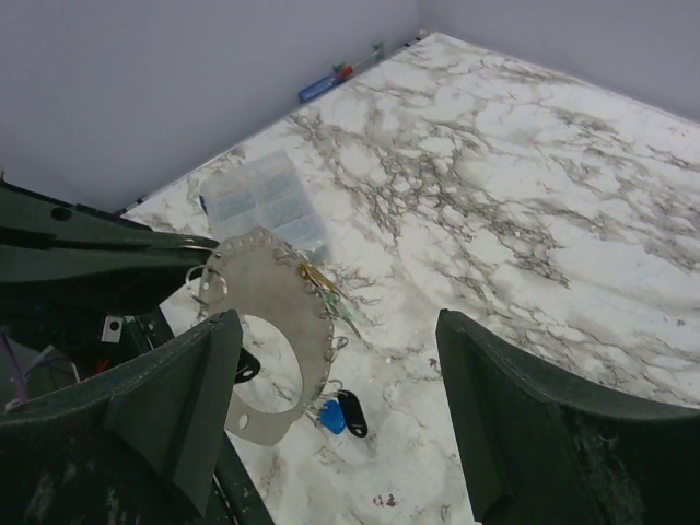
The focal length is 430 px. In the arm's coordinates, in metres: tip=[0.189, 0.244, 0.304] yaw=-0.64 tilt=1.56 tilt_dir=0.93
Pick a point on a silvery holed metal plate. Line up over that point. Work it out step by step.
Silvery holed metal plate: pixel (256, 263)
Where the gripper would land: (407, 497)
Offset right in the picture ≈ -0.054 m
Offset up in the picture ≈ 0.068 m
Picture right, in the arm's axes = (cos(yaw), sin(yaw)) = (cos(-0.64), sin(-0.64)) = (0.802, -0.597)
Picture up, in the arm's axes = (-sin(yaw), cos(yaw)) = (0.597, 0.802)
Move = offset right × picture right + offset up × picture up = -0.054 × (0.802, -0.597) + 0.068 × (0.597, 0.802) = (-0.003, 0.087) m
Target = tip + move = (0.189, 0.244) + (-0.003, 0.087) = (0.186, 0.331) m
Distance to move = √((-0.003)² + 0.087²) = 0.087 m
Lined up already (within 0.02 m)? 0.087 ≥ 0.02, so no
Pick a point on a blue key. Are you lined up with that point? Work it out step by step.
Blue key: pixel (331, 418)
Where the gripper would land: (407, 497)
Offset right in the picture ≈ -0.067 m
Offset up in the picture ≈ 0.070 m
Picture right, in the arm's axes = (cos(yaw), sin(yaw)) = (cos(-0.64), sin(-0.64)) = (0.802, -0.597)
Picture up, in the arm's axes = (-sin(yaw), cos(yaw)) = (0.597, 0.802)
Move = offset right × picture right + offset up × picture up = -0.067 × (0.802, -0.597) + 0.070 × (0.597, 0.802) = (-0.012, 0.096) m
Target = tip + move = (0.189, 0.244) + (-0.012, 0.096) = (0.177, 0.340) m
Distance to move = √((-0.012)² + 0.096²) = 0.097 m
Lined up (within 0.02 m)? 0.097 ≥ 0.02, so no
